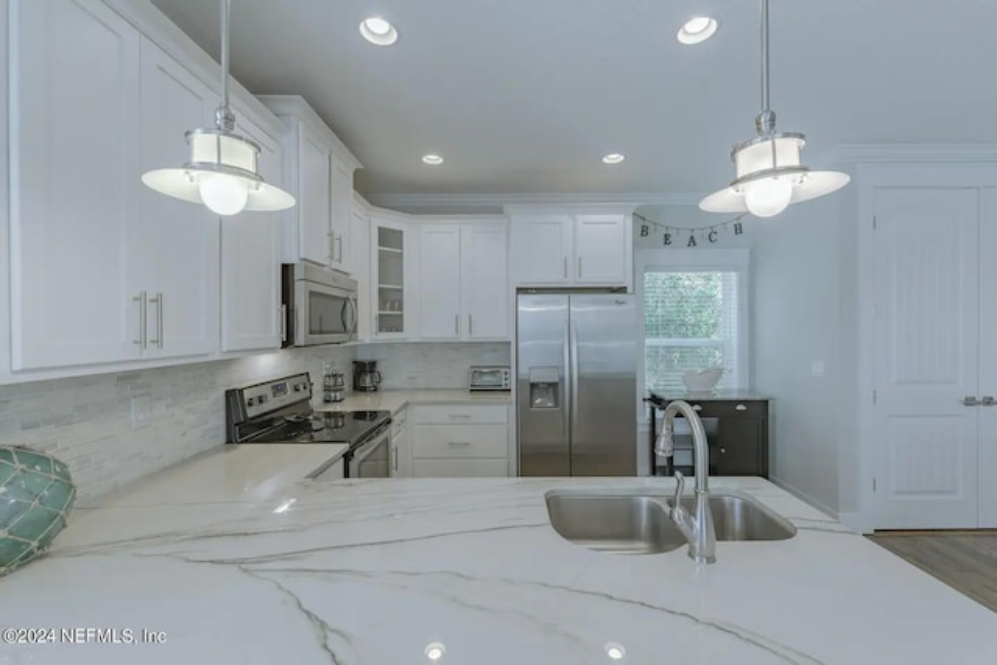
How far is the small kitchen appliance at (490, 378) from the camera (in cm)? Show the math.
Edge pixels: (469, 378), (511, 378)
Physical size ≈ 36.3 cm
Size in the image = 511 − 469 = 42 px
Focal length ≈ 470 px
Distance = focal length × physical size ÷ size in the image = 470 × 36.3 ÷ 42 = 406.2 cm
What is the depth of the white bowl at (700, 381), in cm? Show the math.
Edge pixels: (682, 379), (723, 372)
Physical size ≈ 34.1 cm
Size in the image = √((723 − 682)² + (379 − 372)²) = 42 px
Distance = focal length × physical size ÷ size in the image = 470 × 34.1 ÷ 42 = 381.6 cm
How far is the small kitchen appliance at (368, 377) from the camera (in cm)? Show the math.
Edge pixels: (366, 359), (366, 392)
Physical size ≈ 28.0 cm
Size in the image = 392 − 359 = 33 px
Distance = focal length × physical size ÷ size in the image = 470 × 28.0 ÷ 33 = 398.8 cm
